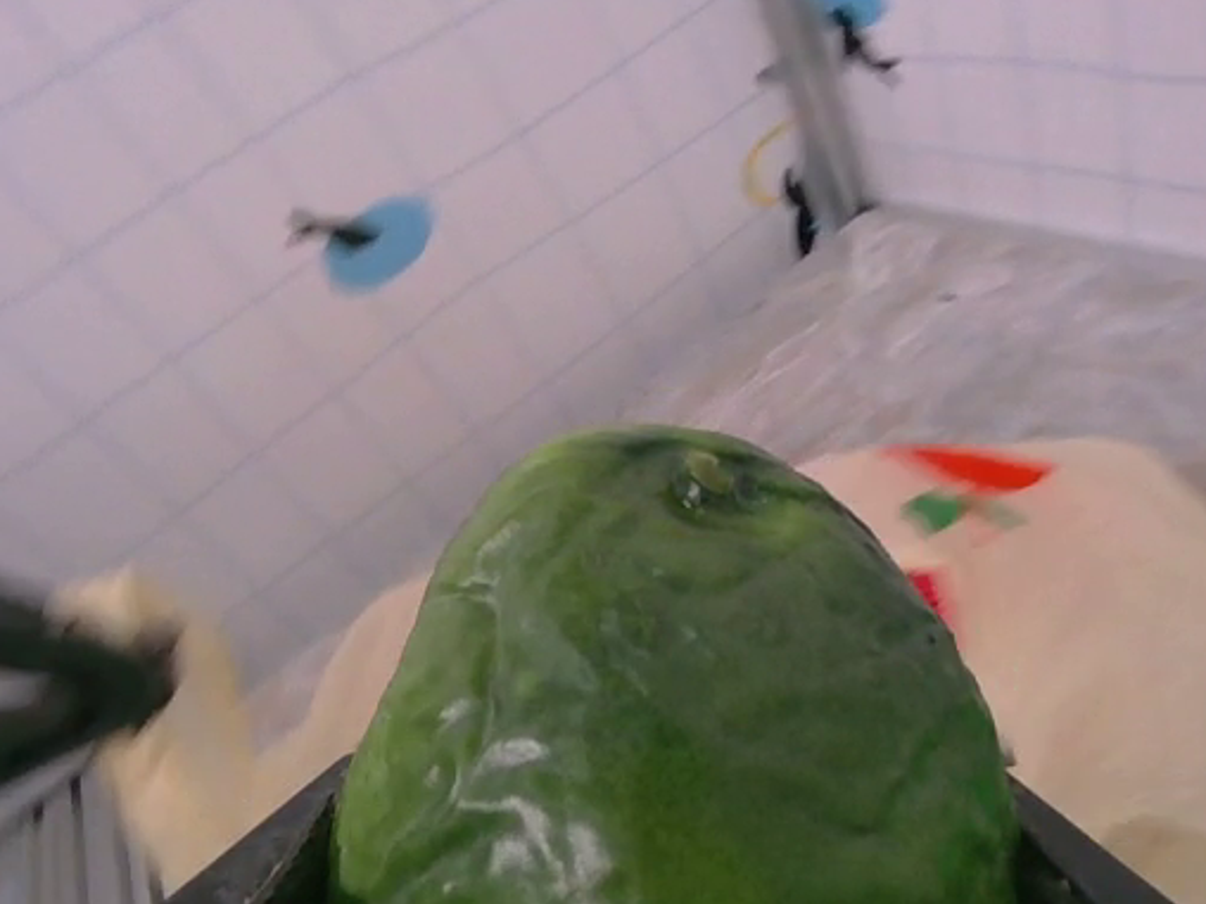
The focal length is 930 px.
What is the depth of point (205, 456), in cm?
63.8
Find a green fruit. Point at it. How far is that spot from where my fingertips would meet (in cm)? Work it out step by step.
Where the fingertips would meet: at (662, 803), depth ~ 9.5 cm
Green fruit: at (677, 784), depth ~ 6.8 cm
Ahead = object depth - fingertip depth = 6.8 - 9.5 = -2.7 cm
Right of the fingertips ~ 0.1 cm
Down from the fingertips ~ -1.1 cm
Total distance = sqrt(ahead**2 + right**2 + down**2) = sqrt((-2.7)**2 + 0.1**2 + (-1.1)**2) = 2.9 cm
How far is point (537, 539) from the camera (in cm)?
8.4
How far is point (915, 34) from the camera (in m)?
0.670
